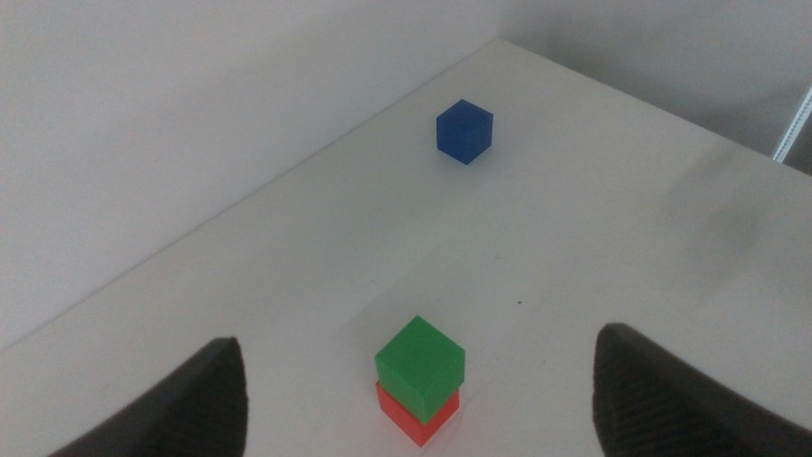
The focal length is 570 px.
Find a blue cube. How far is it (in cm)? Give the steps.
Position in the image: (466, 121)
Endpoints: (437, 118), (490, 144)
Size in the image = √((490 - 437)² + (144 - 118)²) = 59 px
Real size ≈ 7.8 cm
Distance = focal length · real size / size in the image = 570 · 7.8 / 59 = 75.4 cm
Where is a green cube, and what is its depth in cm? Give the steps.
Position in the image: (421, 359)
Endpoints: (391, 340), (451, 394)
Size in the image = √((451 - 391)² + (394 - 340)²) = 81 px
Real size ≈ 6.3 cm
Distance = focal length · real size / size in the image = 570 · 6.3 / 81 = 44.3 cm
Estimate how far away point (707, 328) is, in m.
0.547
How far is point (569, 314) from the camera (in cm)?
57.4
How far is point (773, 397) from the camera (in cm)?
49.6
